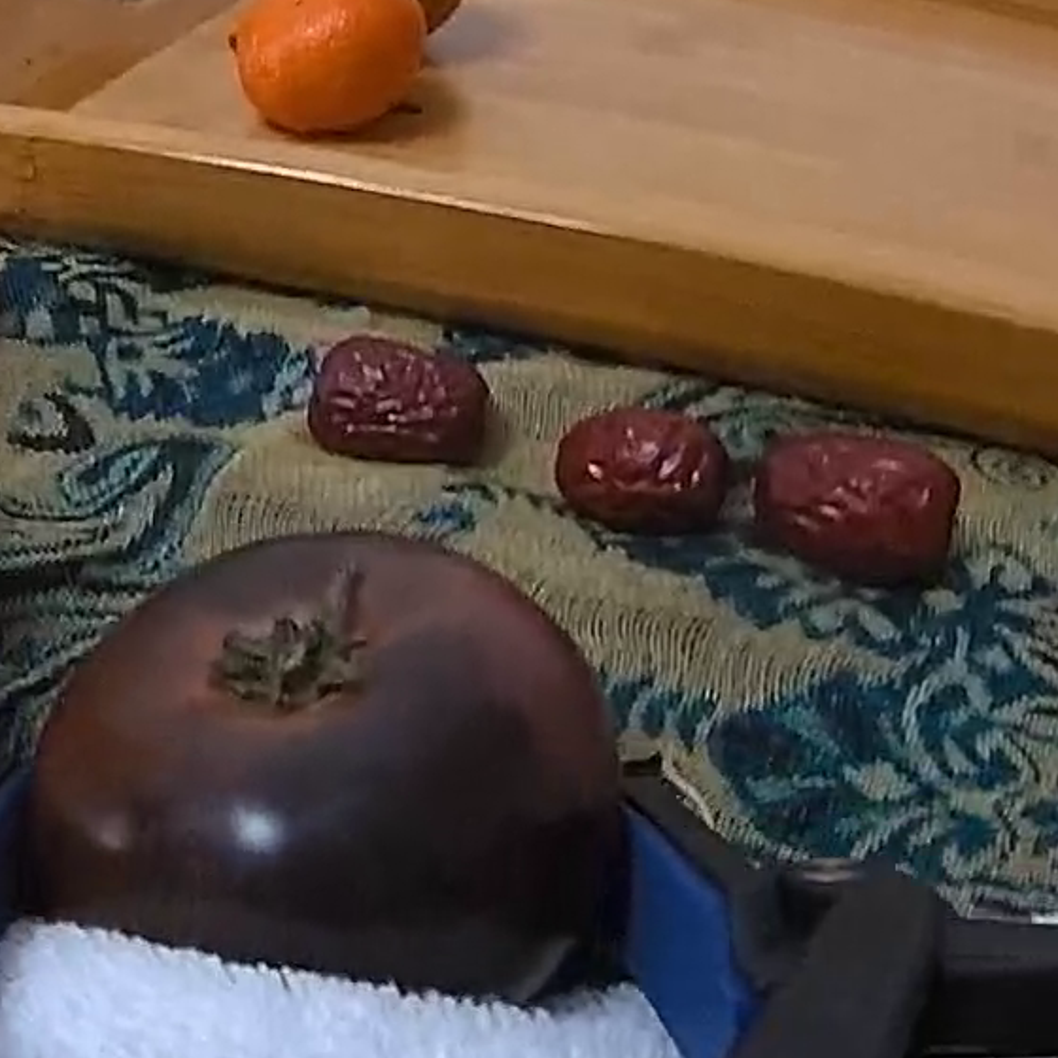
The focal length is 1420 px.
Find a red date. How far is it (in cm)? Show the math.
Pixel: (635, 469)
Edge pixels: (554, 469), (730, 469)
Size in the image = 730 - 554 = 176 px
Actual size ≈ 2.6 cm
Distance = focal length · actual size / size in the image = 1420 · 2.6 / 176 = 21.0 cm
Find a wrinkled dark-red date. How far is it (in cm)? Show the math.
Pixel: (384, 401)
Edge pixels: (314, 386), (486, 421)
Size in the image = √((486 - 314)² + (421 - 386)²) = 176 px
Actual size ≈ 2.7 cm
Distance = focal length · actual size / size in the image = 1420 · 2.7 / 176 = 21.8 cm
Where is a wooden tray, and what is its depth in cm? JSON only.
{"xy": [877, 170], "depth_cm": 28.9}
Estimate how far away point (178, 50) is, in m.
0.339
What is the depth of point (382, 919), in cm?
12.1
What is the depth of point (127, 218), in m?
0.260
